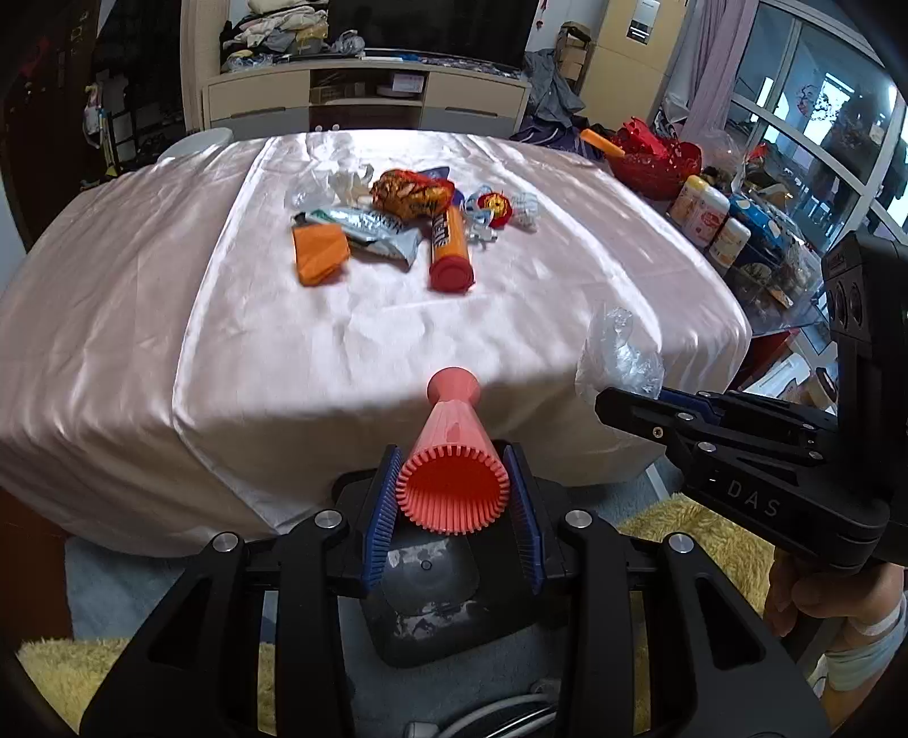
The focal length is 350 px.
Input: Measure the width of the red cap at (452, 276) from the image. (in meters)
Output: About 0.031 m.
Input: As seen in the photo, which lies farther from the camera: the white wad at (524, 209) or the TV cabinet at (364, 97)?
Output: It would be the TV cabinet.
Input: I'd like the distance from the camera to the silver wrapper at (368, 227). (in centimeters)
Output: Its depth is about 27.1 cm.
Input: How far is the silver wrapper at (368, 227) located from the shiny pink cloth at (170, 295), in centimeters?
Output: 17.6 cm or so.
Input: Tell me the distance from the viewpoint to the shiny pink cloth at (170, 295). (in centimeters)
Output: 20.2 cm from the camera.
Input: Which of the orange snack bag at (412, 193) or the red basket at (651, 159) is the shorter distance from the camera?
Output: The orange snack bag is nearer.
